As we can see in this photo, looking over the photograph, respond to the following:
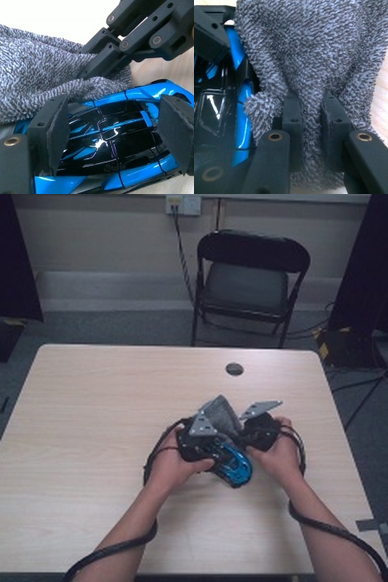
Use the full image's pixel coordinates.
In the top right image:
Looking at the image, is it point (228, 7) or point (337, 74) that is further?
point (228, 7)

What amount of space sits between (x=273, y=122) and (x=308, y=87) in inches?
0.88

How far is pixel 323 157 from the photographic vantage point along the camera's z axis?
3.06 inches

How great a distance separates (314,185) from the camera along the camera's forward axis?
0.083m

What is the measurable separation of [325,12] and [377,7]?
0.115ft

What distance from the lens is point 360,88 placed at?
0.089 meters

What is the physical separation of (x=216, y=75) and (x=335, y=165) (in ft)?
0.246

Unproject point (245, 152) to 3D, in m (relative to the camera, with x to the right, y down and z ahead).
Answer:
(-0.020, 0.025, 0.083)

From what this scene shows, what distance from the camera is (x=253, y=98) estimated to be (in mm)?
88

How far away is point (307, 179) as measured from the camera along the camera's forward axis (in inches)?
3.25

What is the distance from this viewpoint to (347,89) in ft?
0.299

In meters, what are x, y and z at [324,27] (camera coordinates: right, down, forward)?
(0.016, -0.032, 0.085)

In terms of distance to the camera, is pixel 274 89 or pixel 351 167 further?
pixel 274 89

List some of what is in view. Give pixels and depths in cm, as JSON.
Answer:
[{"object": "grey terry cloth", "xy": [317, 50], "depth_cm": 8.4}]

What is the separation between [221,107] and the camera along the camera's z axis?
9.3cm

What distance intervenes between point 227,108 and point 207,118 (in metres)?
0.010

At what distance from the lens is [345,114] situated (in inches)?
2.75

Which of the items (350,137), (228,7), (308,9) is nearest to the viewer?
(350,137)
